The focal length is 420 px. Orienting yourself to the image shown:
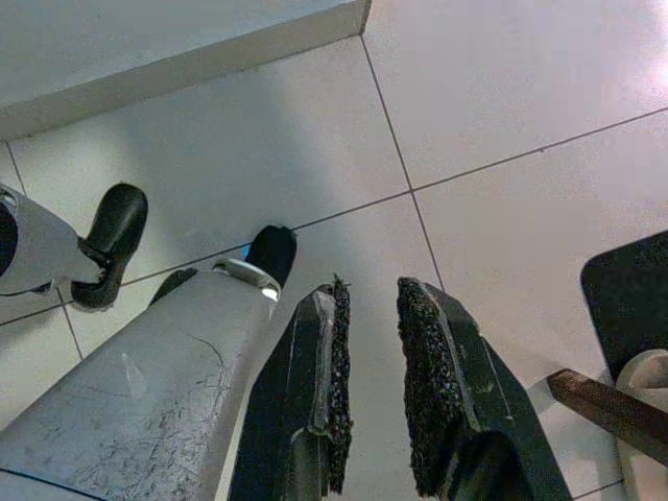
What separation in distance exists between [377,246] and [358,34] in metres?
0.35

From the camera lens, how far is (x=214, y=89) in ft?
2.20

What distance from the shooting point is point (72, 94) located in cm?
58.9

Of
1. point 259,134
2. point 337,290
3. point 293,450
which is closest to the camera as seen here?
point 293,450

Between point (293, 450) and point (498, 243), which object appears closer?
point (293, 450)

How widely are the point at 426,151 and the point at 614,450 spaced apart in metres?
0.62

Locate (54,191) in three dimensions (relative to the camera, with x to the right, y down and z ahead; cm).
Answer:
(-43.7, -8.5, 65.4)

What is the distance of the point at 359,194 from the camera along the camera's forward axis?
69.5 cm

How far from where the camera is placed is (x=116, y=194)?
0.65m

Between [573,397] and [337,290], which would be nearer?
[337,290]

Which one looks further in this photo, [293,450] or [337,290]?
[337,290]

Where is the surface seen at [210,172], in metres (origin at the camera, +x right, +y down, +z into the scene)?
(-0.201, -0.117, 0.676)

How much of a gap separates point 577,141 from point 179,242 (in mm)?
687

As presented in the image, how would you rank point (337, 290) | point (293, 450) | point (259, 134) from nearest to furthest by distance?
point (293, 450)
point (337, 290)
point (259, 134)

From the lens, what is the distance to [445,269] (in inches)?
27.96

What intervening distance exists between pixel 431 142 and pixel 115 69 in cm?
48.0

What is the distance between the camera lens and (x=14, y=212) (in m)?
0.35

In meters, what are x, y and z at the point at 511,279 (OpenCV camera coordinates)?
(0.299, 0.056, 0.719)

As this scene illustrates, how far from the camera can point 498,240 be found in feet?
2.35

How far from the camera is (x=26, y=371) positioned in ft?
2.15

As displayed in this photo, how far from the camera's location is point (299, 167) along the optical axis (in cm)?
68.7

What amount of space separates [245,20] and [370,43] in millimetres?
220

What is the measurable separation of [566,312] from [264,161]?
0.57m
